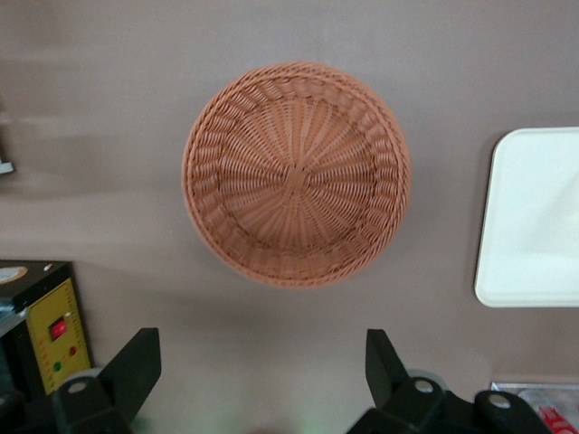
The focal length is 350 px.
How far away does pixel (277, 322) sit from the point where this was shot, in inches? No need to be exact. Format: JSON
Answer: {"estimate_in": 23}
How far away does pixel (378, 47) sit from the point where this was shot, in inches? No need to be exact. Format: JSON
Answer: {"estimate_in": 18}
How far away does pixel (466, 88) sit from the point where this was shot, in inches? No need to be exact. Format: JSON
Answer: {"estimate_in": 18}
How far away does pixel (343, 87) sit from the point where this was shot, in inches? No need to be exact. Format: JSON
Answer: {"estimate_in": 16}
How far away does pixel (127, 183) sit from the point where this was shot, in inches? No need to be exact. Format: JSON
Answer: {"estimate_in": 21}
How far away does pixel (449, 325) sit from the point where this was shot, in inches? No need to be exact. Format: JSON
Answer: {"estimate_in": 22}
